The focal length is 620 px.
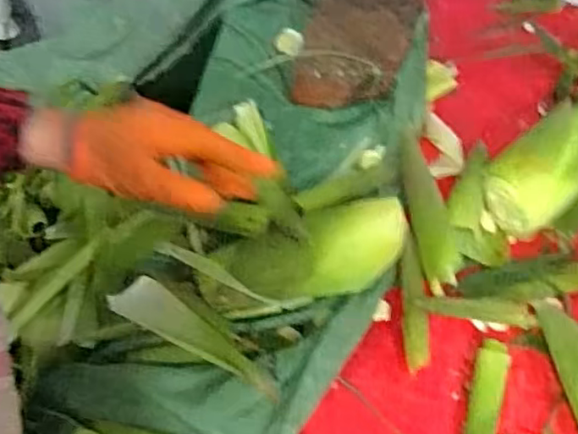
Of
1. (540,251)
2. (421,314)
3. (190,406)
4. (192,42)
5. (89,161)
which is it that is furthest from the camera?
(192,42)

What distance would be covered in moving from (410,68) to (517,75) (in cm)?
12.4

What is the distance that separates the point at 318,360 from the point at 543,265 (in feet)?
0.85

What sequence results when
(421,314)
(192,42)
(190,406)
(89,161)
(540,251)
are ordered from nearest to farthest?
(89,161) < (190,406) < (421,314) < (540,251) < (192,42)

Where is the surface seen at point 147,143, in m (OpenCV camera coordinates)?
(-0.106, -0.055, 0.459)

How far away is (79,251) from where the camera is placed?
2.313 feet

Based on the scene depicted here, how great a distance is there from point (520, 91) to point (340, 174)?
0.23 metres

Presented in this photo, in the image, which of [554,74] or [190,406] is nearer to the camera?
[190,406]

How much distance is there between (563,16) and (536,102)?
6.12 inches

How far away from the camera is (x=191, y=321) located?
22.32 inches

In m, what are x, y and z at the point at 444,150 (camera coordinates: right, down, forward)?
(0.171, -0.073, 0.701)

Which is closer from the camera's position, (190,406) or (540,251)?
(190,406)

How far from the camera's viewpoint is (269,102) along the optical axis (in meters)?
0.72

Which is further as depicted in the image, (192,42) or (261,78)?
(192,42)

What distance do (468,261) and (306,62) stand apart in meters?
0.28

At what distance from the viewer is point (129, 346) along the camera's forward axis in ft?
1.88

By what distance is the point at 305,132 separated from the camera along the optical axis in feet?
2.27

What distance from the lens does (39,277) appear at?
2.315ft

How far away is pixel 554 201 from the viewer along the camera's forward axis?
2.020 feet

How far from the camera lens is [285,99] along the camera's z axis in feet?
2.35

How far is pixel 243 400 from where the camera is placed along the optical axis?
518mm

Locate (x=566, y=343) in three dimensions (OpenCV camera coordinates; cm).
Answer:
(25.5, 11.8, 58.1)

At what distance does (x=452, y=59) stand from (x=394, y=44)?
8.2 cm
